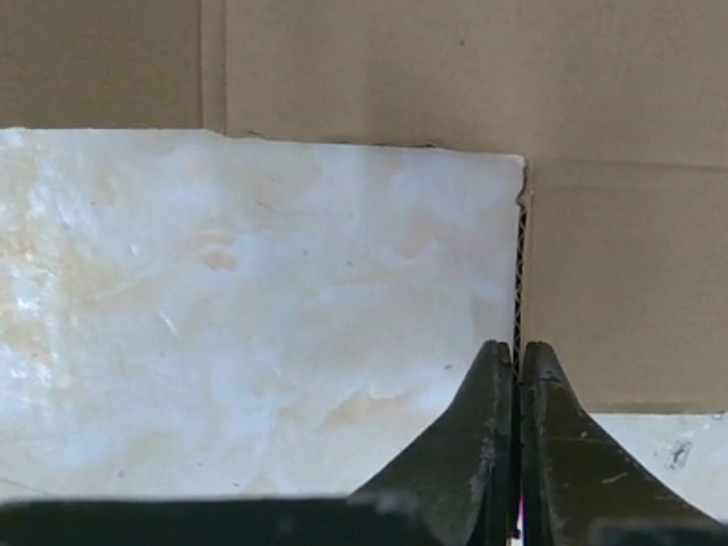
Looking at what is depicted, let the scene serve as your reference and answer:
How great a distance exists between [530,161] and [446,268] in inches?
1.21

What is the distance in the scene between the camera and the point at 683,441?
0.620 ft

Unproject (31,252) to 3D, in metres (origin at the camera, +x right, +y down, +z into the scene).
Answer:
(-0.068, -0.004, 0.180)

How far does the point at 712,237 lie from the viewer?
0.17 meters

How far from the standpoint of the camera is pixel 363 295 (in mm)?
180

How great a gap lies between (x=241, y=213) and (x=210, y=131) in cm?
1.8

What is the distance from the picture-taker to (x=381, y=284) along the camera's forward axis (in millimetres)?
179

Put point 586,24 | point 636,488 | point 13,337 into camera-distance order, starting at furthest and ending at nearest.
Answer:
point 13,337, point 586,24, point 636,488

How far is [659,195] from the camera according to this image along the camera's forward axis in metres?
0.17

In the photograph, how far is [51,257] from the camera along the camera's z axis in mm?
180

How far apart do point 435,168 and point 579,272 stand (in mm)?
41

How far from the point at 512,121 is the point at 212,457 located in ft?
0.34

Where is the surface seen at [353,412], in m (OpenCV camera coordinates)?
(-0.001, 0.032, 0.188)

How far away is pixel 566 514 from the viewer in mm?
70

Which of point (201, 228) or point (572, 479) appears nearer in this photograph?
point (572, 479)

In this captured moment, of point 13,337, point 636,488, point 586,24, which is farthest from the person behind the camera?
point 13,337

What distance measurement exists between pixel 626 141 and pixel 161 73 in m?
0.10

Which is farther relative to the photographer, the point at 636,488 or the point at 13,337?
the point at 13,337

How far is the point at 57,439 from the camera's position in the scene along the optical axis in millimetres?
191

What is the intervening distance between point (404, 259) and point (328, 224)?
0.060ft

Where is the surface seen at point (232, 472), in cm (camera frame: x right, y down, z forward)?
(-2.9, 4.6, 19.3)

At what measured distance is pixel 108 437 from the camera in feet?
0.63

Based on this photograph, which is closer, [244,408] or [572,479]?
[572,479]
